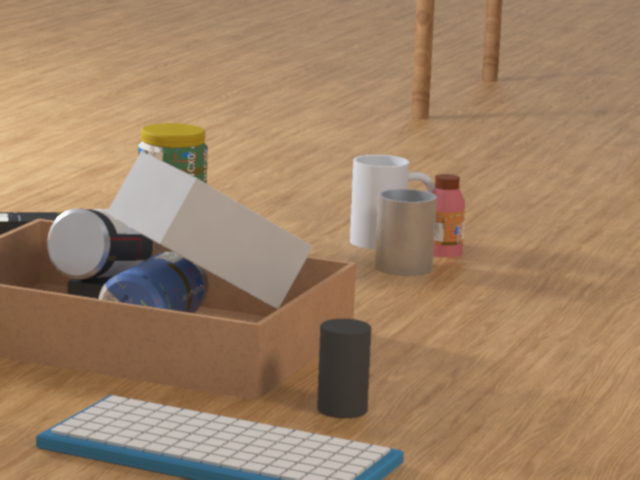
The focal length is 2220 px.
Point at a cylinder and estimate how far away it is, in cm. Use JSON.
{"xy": [344, 368], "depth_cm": 208.0}
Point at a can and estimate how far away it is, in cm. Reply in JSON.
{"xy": [95, 245], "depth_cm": 231.9}
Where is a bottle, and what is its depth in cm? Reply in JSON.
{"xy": [448, 216], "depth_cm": 266.8}
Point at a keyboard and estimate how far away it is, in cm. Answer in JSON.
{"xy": [210, 445], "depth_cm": 196.1}
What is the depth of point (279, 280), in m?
2.254
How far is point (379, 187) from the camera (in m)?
2.687
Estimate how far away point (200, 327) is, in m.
2.142
